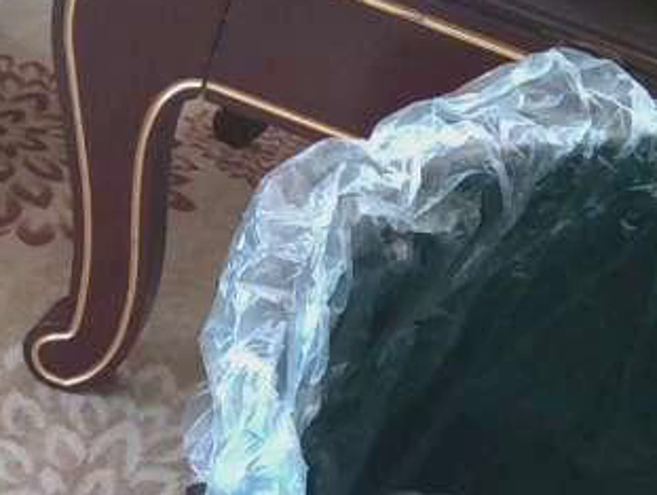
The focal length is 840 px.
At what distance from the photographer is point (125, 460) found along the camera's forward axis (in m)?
0.685

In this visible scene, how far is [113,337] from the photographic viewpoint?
0.702 m

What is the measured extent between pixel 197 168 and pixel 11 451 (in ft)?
2.162

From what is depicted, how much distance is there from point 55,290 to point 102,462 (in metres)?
0.244

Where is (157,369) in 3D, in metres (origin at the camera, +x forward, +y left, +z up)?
(0.804, 0.169, -0.120)

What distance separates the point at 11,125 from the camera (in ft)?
3.727

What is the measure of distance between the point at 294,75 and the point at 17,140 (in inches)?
25.90

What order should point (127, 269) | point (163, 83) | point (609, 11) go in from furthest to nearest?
point (127, 269), point (163, 83), point (609, 11)

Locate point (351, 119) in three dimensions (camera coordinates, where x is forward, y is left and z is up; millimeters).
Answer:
(592, -14, 88)

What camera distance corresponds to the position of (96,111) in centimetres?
61.8

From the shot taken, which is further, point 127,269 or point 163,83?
point 127,269

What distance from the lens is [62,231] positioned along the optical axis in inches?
37.47

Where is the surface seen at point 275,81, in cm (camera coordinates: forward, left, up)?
(58.7, 3.8, 11.4)

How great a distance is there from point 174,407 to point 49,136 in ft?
1.797

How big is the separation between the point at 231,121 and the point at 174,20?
0.776m

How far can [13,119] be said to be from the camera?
115.1 cm

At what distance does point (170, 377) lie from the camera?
803mm

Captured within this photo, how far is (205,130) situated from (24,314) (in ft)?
2.072

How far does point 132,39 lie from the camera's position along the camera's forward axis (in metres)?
0.589

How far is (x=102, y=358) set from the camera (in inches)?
27.96

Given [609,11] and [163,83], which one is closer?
[609,11]

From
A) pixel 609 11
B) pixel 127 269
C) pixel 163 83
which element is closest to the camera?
pixel 609 11
